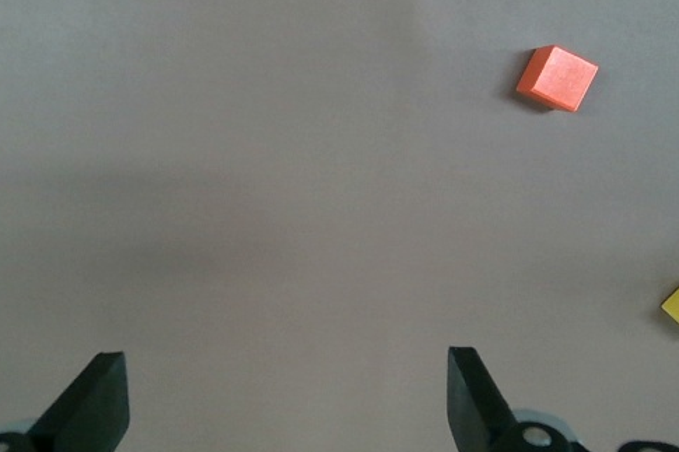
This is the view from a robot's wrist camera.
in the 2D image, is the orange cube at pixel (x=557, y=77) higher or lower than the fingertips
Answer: Higher
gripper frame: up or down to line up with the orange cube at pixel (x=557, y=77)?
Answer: Up
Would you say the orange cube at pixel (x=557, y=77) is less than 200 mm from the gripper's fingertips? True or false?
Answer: False
